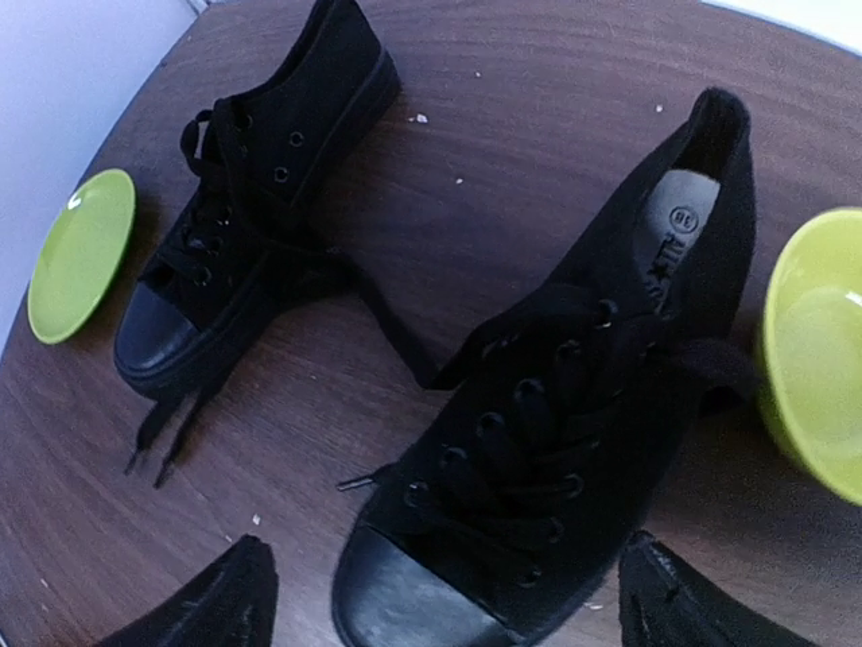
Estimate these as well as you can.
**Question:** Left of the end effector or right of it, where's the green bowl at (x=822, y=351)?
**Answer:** The green bowl at (x=822, y=351)? right.

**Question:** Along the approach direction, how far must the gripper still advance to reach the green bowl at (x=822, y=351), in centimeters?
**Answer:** Approximately 7.0 centimeters.

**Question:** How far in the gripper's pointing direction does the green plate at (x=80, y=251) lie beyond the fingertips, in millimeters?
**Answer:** About 231 millimeters.

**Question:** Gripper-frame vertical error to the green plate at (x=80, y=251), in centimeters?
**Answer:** It's 2.1 centimeters up in the gripper's frame.

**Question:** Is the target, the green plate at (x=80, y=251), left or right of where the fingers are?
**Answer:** Left!

